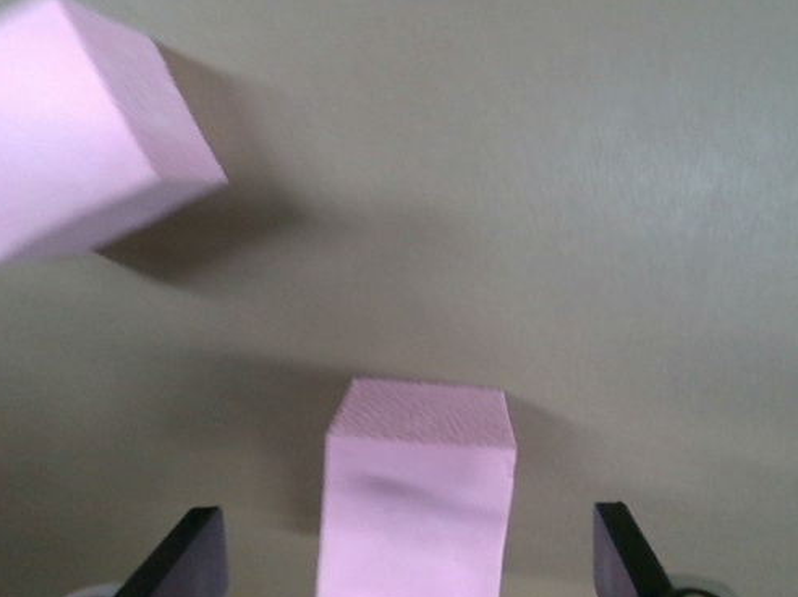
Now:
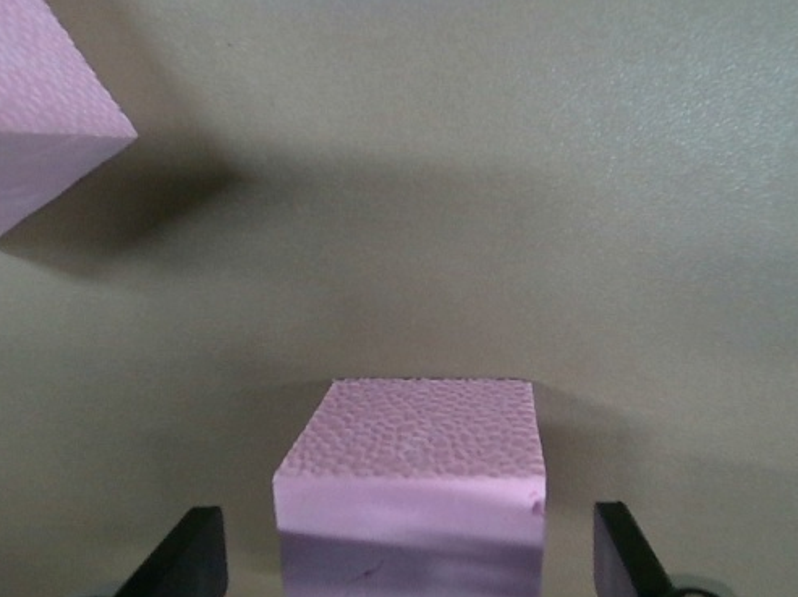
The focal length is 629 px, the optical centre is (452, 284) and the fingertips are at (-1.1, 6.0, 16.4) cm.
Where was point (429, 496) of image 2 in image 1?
[436, 457]
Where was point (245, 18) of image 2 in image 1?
[320, 106]
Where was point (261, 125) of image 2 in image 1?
[322, 183]
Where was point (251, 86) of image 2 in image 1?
[319, 155]
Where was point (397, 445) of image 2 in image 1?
[411, 423]
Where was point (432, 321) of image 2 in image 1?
[434, 339]
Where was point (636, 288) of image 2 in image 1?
[586, 329]
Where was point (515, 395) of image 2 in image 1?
[492, 398]
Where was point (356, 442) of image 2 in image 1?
[381, 418]
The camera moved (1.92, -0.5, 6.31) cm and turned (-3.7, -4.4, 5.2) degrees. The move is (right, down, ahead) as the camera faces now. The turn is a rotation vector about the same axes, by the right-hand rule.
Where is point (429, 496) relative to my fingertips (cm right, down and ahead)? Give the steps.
In image 1: (436, 457)
Lens distortion: small
Without the rotation = (436, 457) rotated by (3.7, 4.4, -5.2) degrees = (498, 413)
Disparity in y = 413 - 496 = -83 px
Pixels from centre = 413 - 284 = 129 px
Depth = (focal length * move down - pixels from centre * move ahead) / disparity = (629 * (-0.5) - 129 * 6.31) / (-83) = (-314.5 - 813.99) / (-83) = -1128.49 / (-83) = 13.6 cm
Right of the camera = (x - centre x) * depth / focal length = (429 - 452) * 13.6 / 629 = -0.5 cm
Down from the camera = (y - centre y) * depth / focal length = (496 - 284) * 13.6 / 629 = 4.6 cm
Offset = (right, down, depth) - fingertips = (-0.5, 4.6, 13.6) - (-1.1, 6.0, 16.4) = (0.6, -1.4, -2.8) cm
Is that point where the fingertips would close? maybe
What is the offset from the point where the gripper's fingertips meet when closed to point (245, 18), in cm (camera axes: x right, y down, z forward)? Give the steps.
In image 1: (320, 106)
Lens distortion: small
Without the rotation = (320, 106) rotated by (3.7, 4.4, -5.2) degrees = (350, 75)
Disparity in x = 350 - 245 = 105 px
Pixels from centre = 350 - 452 = -102 px
Depth = (focal length * move right - pixels from centre * move ahead) / disparity = (629 * 1.92 - (-102) * 6.31) / 105 = (1207.68 - (-643.62)) / 105 = 1851.3 / 105 = 17.6 cm
Right of the camera = (x - centre x) * depth / focal length = (245 - 452) * 17.6 / 629 = -5.8 cm
Down from the camera = (y - centre y) * depth / focal length = (18 - 284) * 17.6 / 629 = -7.4 cm
Offset = (right, down, depth) - fingertips = (-5.8, -7.4, 17.6) - (-1.1, 6.0, 16.4) = (-4.7, -13.4, 1.2) cm
Is that point where the fingertips would close? no
